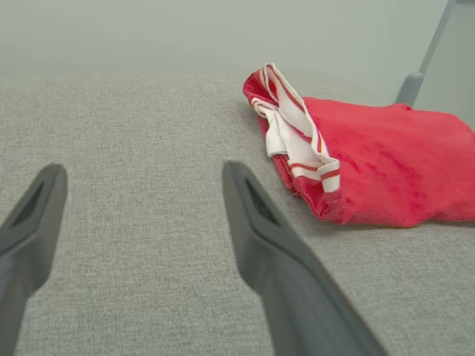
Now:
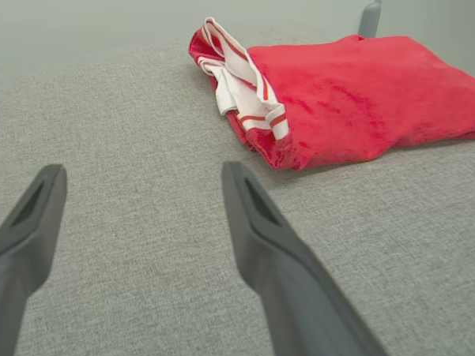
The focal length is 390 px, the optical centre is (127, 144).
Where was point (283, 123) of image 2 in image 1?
[335, 178]
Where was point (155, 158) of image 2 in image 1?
[201, 185]
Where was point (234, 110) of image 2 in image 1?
[283, 155]
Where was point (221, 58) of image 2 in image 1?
[275, 103]
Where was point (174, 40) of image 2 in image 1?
[225, 75]
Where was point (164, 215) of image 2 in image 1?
[207, 242]
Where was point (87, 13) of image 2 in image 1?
[139, 31]
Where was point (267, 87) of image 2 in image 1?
[321, 140]
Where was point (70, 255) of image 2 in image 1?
[115, 261]
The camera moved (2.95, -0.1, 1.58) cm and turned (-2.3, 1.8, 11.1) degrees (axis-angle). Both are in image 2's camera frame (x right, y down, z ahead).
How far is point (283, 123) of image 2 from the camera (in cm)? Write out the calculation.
Same point in image 1: (335, 178)
Lens distortion: small
Without the rotation = (335, 178) rotated by (2.3, -1.8, -11.1) degrees = (321, 123)
Parallax in x = 321 - 283 = 38 px
Pixels from centre = 321 - 127 = 194 px
Depth = (focal length * move right - pixels from centre * move ahead) / parallax = (390 * 2.95 - 194 * 1.58) / 38 = (1150.5 - 306.52) / 38 = 843.98 / 38 = 22.2 cm
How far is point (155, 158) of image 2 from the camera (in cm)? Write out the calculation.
Same point in image 1: (201, 185)
Lens distortion: small
Without the rotation = (201, 185) rotated by (2.3, -1.8, -11.1) degrees = (193, 155)
Parallax in x = 193 - 155 = 38 px
Pixels from centre = 193 - 127 = 66 px
Depth = (focal length * move right - pixels from centre * move ahead) / parallax = (390 * 2.95 - 66 * 1.58) / 38 = (1150.5 - 104.28) / 38 = 1046.22 / 38 = 27.5 cm
